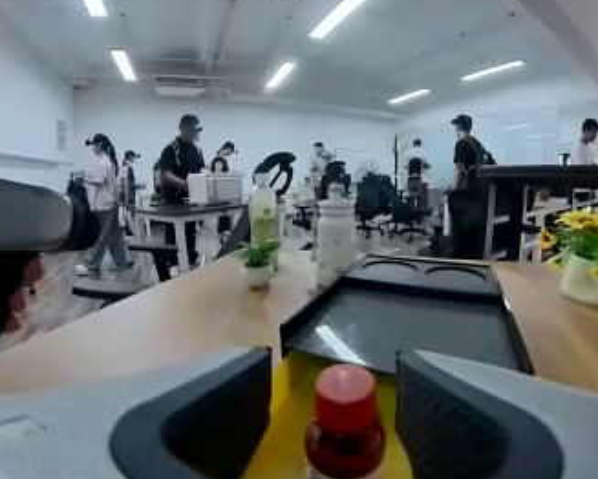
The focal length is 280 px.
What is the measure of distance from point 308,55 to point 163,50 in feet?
8.96

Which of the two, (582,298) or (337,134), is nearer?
(582,298)

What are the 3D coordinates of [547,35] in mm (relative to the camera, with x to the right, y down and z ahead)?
(4090, -3412, 2805)

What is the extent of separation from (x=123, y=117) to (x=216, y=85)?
6.791 feet

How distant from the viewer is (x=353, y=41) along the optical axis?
415.7 cm

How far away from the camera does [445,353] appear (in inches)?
8.08

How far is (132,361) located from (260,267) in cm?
26.7

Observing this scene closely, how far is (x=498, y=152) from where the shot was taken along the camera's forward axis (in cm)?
408.3

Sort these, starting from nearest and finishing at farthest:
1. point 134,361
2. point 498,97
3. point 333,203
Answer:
point 134,361, point 333,203, point 498,97

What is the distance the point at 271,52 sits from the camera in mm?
4634

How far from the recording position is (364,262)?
409mm

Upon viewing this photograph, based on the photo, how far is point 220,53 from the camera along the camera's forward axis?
4.38 m

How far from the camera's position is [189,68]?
4.80 metres

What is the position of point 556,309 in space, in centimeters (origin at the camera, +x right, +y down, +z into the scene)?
(40.9, 12.3, 33.0)

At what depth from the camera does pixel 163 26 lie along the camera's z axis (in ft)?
11.25

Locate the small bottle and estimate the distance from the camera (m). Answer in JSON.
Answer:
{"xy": [344, 439], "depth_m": 0.116}

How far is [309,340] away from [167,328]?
0.25 m

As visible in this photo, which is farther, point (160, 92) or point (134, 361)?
point (160, 92)
